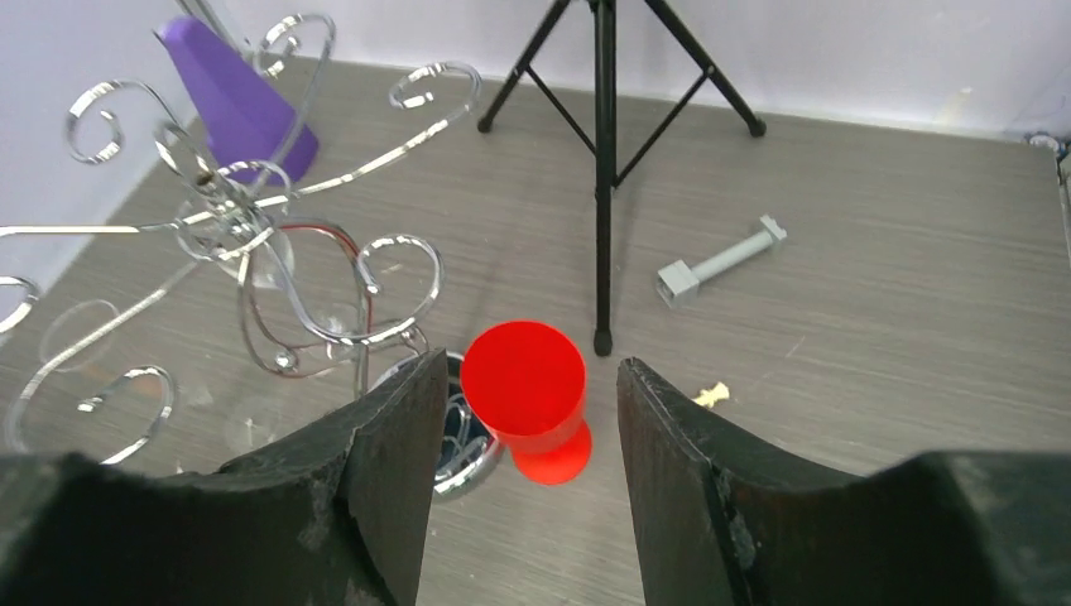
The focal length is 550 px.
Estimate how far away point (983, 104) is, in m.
0.610
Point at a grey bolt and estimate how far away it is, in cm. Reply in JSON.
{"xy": [682, 278], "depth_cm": 53.7}
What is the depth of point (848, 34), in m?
0.591
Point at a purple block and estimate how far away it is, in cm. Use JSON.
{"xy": [246, 114], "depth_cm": 63.9}
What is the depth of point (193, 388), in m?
0.579
